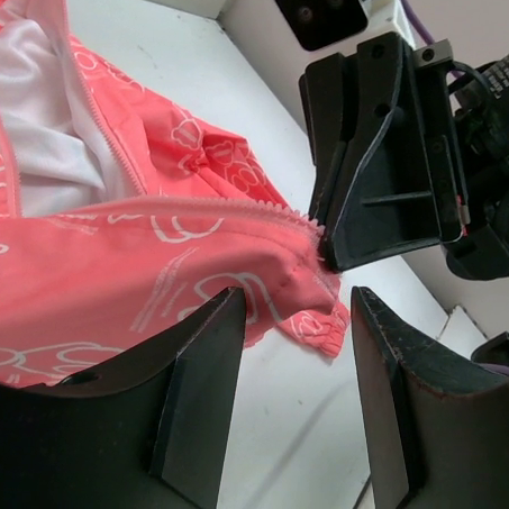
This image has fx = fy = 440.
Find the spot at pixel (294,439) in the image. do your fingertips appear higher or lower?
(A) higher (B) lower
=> A
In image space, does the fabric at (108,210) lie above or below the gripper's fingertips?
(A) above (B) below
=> A
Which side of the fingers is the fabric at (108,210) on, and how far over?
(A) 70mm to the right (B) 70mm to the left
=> B
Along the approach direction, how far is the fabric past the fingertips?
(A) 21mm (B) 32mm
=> B
